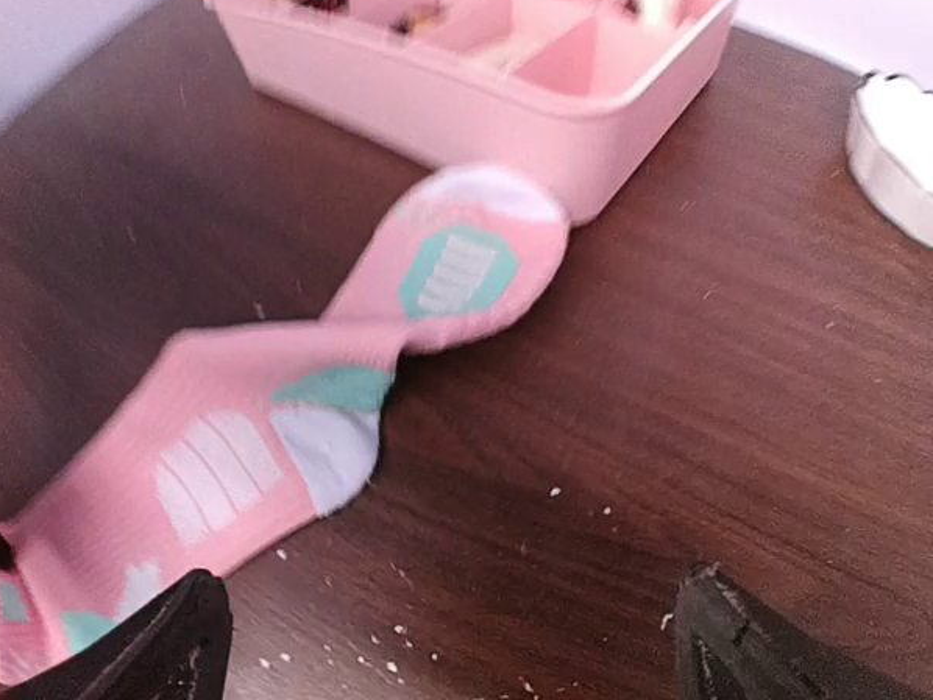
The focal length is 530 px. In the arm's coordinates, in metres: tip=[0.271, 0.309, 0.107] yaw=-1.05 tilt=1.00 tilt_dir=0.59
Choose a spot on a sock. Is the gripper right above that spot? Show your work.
Sock: at (244, 435)
Going straight down, the gripper lands at: (483, 618)
Error right in the image ≈ -0.099 m
Error up in the image ≈ 0.074 m
Image right, in the arm's axes = (cos(yaw), sin(yaw)) = (cos(-1.05), sin(-1.05)) = (0.498, -0.867)
Image up, in the arm's axes = (-sin(yaw), cos(yaw)) = (0.867, 0.498)
Move = error right · image right + error up · image up = -0.099 · (0.498, -0.867) + 0.074 · (0.867, 0.498) = (0.015, 0.123) m
Goal = tip + move = (0.271, 0.309) + (0.015, 0.123) = (0.286, 0.432) m
Distance to move = √(0.015² + 0.123²) = 0.124 m
Lined up (within 0.02 m)? 0.124 ≥ 0.02, so no
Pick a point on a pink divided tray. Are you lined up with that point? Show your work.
Pink divided tray: at (484, 77)
Going straight down, the gripper lands at: (483, 618)
Error right in the image ≈ 0.017 m
Error up in the image ≈ 0.194 m
Image right, in the arm's axes = (cos(yaw), sin(yaw)) = (cos(-1.05), sin(-1.05)) = (0.498, -0.867)
Image up, in the arm's axes = (-sin(yaw), cos(yaw)) = (0.867, 0.498)
Move = error right · image right + error up · image up = 0.017 · (0.498, -0.867) + 0.194 · (0.867, 0.498) = (0.177, 0.082) m
Goal = tip + move = (0.271, 0.309) + (0.177, 0.082) = (0.448, 0.391) m
Distance to move = √(0.177² + 0.082²) = 0.195 m
Lined up (within 0.02 m)? 0.195 ≥ 0.02, so no
